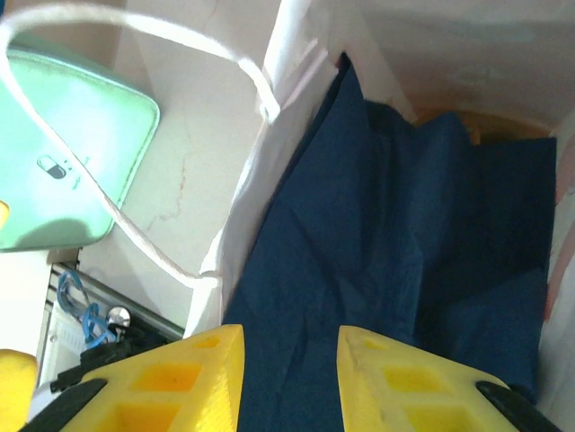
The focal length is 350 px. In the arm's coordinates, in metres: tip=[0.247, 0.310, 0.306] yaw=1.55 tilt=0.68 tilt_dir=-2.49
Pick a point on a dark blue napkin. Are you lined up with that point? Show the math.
Dark blue napkin: at (395, 234)
Where the gripper would land if it went straight down: (386, 284)
Gap right in the picture ≈ 0.003 m
Gap up in the picture ≈ 0.029 m
Picture right, in the arm's axes = (cos(yaw), sin(yaw)) = (cos(1.55), sin(1.55)) = (0.021, 1.000)
Picture up, in the arm's axes = (-sin(yaw), cos(yaw)) = (-1.000, 0.021)
Move = gap right · picture right + gap up · picture up = 0.003 · (0.021, 1.000) + 0.029 · (-1.000, 0.021) = (-0.029, 0.004) m
New position = tip + move = (0.247, 0.310) + (-0.029, 0.004) = (0.218, 0.314) m
Length of the move = √((-0.029)² + 0.004²) = 0.029 m
Lined up (within 0.02 m)? 0.029 ≥ 0.02, so no
